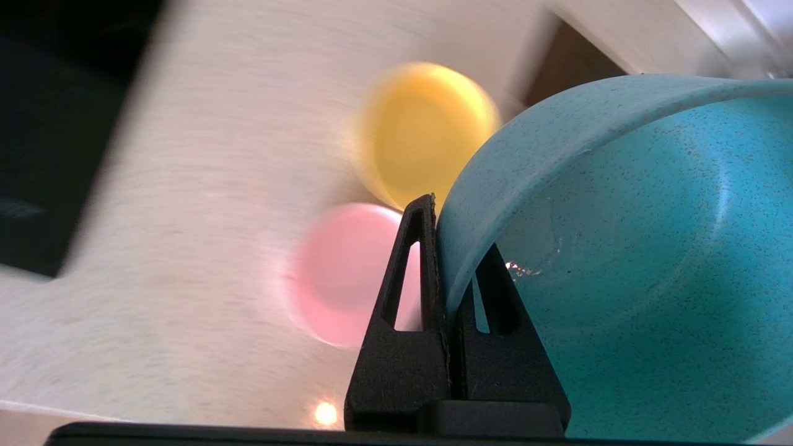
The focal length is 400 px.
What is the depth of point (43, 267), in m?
0.280
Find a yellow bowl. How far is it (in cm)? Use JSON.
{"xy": [430, 118], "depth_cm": 36.3}
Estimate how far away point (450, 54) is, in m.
0.368
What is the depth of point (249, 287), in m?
0.336
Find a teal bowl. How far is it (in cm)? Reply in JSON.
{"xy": [623, 189], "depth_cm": 14.2}
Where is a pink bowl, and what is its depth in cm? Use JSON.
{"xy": [339, 262], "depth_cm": 35.2}
